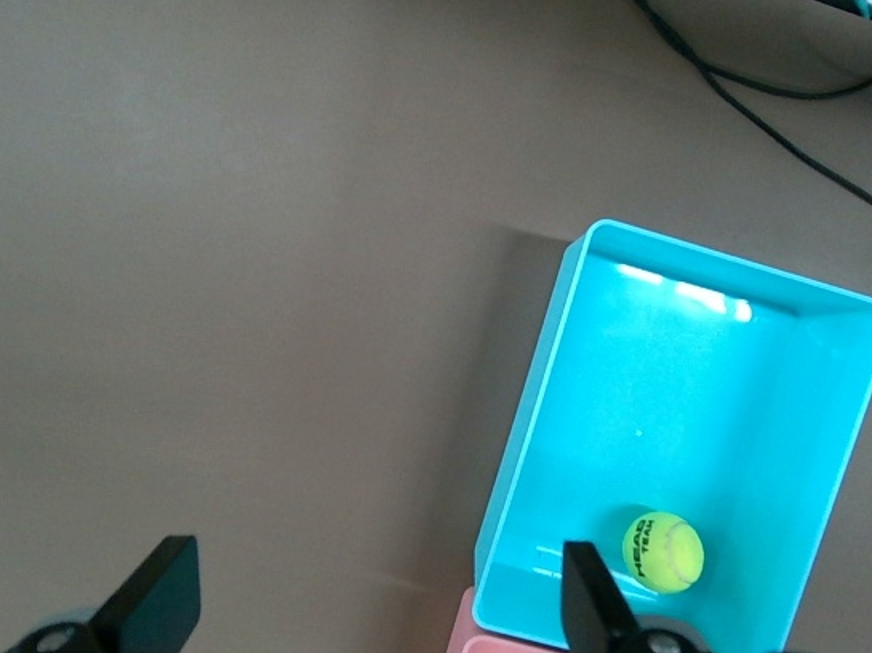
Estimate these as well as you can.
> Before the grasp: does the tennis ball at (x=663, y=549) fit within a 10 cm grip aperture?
Yes
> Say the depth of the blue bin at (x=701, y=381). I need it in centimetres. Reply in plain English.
The distance from the camera to the blue bin at (x=701, y=381) is 54.9 cm.
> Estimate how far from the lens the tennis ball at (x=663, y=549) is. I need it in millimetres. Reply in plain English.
From the viewpoint of this photo, the tennis ball at (x=663, y=549) is 497 mm away.
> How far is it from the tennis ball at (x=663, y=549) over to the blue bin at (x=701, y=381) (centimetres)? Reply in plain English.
The 3D distance between the tennis ball at (x=663, y=549) and the blue bin at (x=701, y=381) comes to 15.1 cm.
